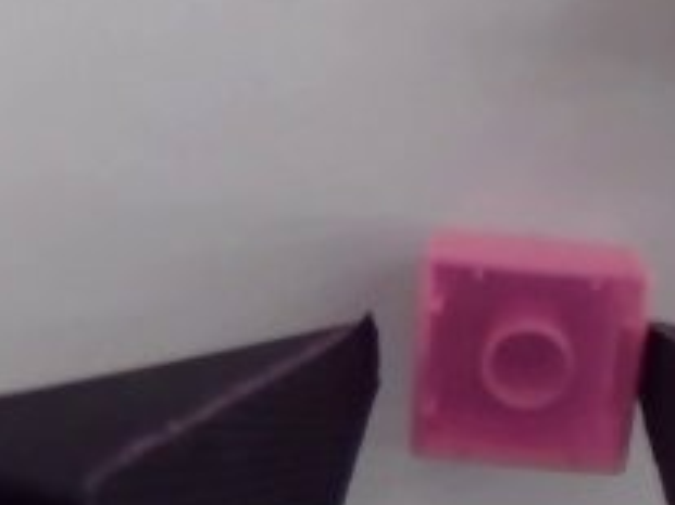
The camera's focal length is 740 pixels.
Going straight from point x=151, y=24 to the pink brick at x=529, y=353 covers 8.7 centimetres.
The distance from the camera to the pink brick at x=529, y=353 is 9.9 centimetres.
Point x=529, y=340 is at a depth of 9.9 centimetres.
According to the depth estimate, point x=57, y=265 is 14.3 centimetres from the camera.
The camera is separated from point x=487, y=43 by 11.4 centimetres.
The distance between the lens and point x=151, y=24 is 12.8 centimetres.
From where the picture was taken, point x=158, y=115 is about 13.1 centimetres away.
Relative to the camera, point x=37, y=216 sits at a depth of 14.2 centimetres.
